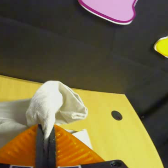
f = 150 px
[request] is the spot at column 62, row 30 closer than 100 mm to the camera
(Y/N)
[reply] N
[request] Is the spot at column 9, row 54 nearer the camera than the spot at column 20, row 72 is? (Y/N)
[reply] Y
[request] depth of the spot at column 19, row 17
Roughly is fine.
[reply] 232 mm
